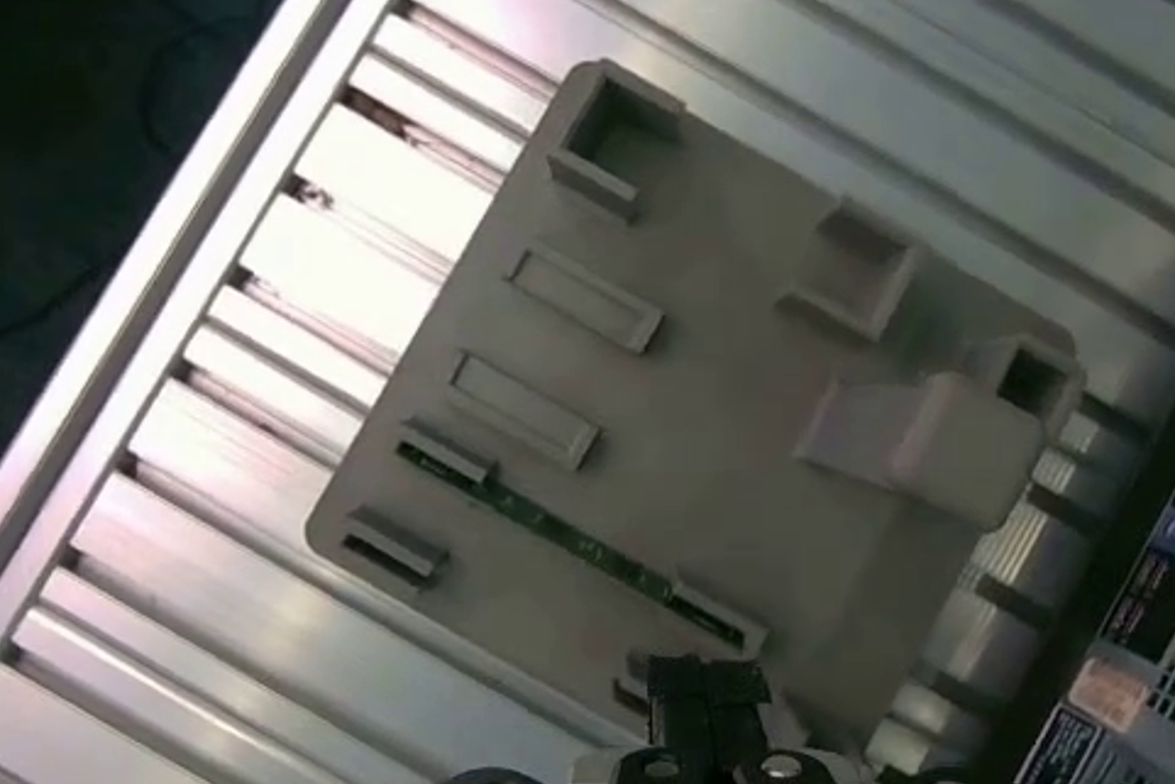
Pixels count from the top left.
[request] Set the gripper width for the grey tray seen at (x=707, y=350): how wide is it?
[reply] 217 millimetres
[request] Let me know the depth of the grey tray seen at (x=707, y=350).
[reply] I'd say 354 millimetres.
